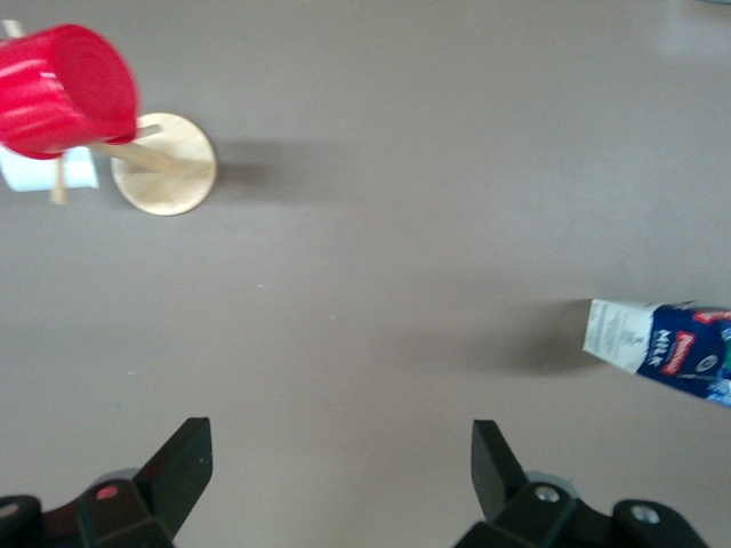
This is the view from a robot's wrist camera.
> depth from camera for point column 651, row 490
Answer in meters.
0.621 m or so.
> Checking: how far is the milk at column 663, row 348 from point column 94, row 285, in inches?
~26.6 in
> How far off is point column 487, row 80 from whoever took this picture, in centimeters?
It's about 55.7 cm away.
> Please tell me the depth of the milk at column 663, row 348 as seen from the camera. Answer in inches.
The camera is 18.2 in from the milk at column 663, row 348.
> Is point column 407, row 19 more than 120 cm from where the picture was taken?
nope
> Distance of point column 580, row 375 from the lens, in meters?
About 0.601 m from the camera.
